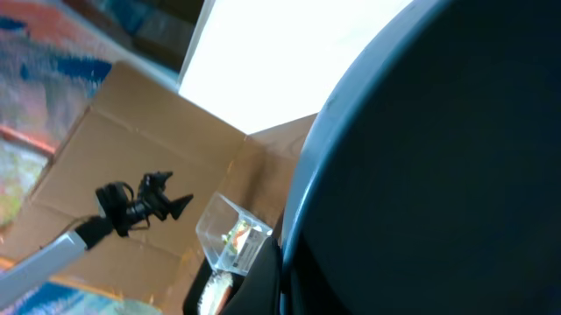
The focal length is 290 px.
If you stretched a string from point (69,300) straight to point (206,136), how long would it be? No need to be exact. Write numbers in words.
eighty centimetres

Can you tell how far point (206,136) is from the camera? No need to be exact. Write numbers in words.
one hundred twenty-six centimetres

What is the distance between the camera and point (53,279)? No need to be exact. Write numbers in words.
one hundred two centimetres

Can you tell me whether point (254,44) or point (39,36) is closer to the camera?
point (254,44)

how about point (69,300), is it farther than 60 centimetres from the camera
yes

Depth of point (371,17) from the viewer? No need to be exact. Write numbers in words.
forty-one centimetres

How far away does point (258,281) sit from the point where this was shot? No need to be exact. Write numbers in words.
seven centimetres

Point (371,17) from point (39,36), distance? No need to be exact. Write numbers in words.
one hundred eighteen centimetres

